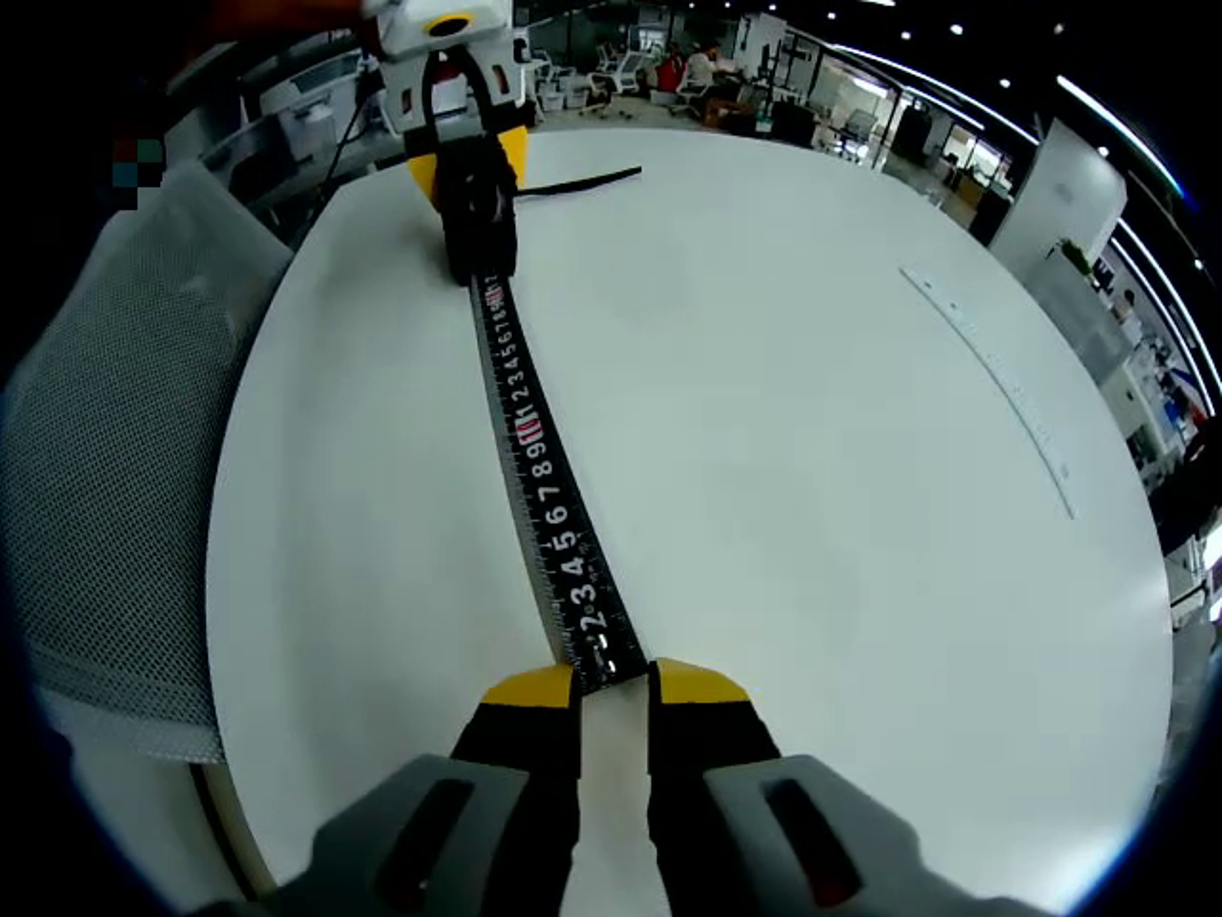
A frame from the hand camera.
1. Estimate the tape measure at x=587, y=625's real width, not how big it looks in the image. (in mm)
27
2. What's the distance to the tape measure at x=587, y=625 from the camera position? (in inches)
4.9
